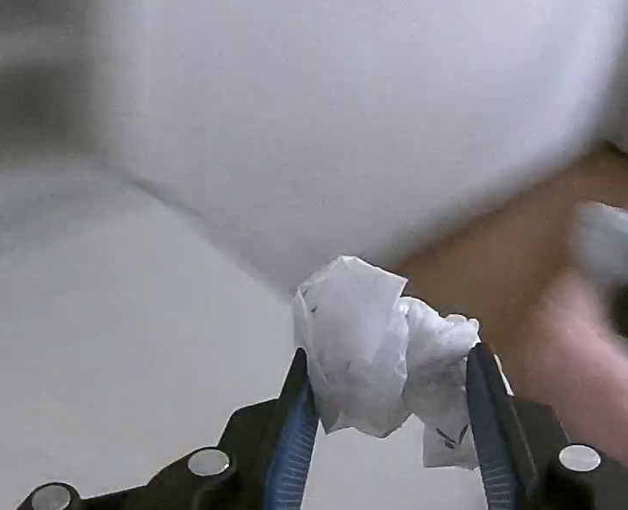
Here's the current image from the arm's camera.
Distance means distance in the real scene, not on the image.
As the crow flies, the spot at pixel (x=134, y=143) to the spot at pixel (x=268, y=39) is 9.9 inches.
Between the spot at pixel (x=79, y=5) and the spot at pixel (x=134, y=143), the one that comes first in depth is the spot at pixel (x=79, y=5).
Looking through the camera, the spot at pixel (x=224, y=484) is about 2.9 inches away.
